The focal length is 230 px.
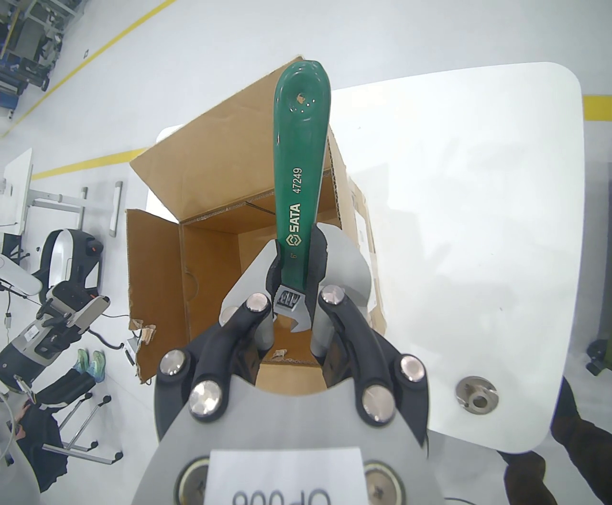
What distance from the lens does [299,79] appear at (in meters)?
0.084

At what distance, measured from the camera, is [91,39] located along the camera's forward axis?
237.4cm

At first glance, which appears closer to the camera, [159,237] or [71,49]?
[159,237]

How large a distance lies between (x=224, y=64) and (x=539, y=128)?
5.744 feet

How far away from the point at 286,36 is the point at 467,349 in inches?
66.63

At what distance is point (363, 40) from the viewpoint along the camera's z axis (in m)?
1.079

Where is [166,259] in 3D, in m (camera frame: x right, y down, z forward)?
(-0.210, 0.026, 0.358)

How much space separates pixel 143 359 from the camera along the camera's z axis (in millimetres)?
277

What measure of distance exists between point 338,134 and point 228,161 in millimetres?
242

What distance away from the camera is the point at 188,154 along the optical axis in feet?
1.017

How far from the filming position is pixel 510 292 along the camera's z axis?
313 millimetres

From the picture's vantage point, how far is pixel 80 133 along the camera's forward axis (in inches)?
87.90

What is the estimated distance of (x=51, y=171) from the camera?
2.474m

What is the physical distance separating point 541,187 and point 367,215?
0.836ft

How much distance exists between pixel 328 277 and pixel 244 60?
1776 mm

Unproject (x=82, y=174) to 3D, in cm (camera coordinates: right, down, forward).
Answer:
(-212.7, -67.8, 214.2)

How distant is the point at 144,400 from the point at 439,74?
2340 millimetres

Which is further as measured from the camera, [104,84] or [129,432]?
[104,84]

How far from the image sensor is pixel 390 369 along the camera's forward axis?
70 millimetres

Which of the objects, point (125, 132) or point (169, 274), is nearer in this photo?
point (169, 274)

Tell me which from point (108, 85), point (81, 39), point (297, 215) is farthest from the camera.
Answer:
point (81, 39)

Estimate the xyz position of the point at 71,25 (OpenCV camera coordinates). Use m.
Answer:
(-3.233, -3.111, 2.765)

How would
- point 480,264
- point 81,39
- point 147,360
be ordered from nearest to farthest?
point 147,360 < point 480,264 < point 81,39
